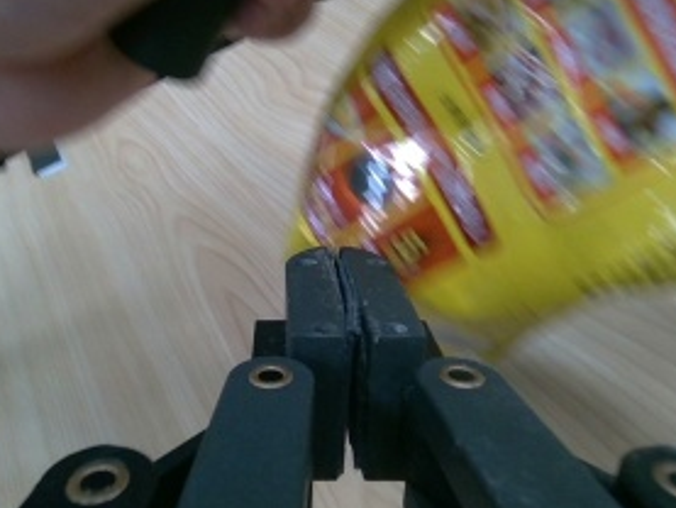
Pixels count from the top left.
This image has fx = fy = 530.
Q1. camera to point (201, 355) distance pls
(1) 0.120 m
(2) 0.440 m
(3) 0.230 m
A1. 3

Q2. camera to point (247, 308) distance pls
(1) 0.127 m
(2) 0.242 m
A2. 2

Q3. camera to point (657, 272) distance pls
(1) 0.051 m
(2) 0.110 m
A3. 2

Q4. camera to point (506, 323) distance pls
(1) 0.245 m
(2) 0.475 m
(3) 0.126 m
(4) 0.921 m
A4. 3

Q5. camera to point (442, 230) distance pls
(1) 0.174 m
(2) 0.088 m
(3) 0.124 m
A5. 3

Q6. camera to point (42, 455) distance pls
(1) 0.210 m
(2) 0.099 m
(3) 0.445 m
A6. 1

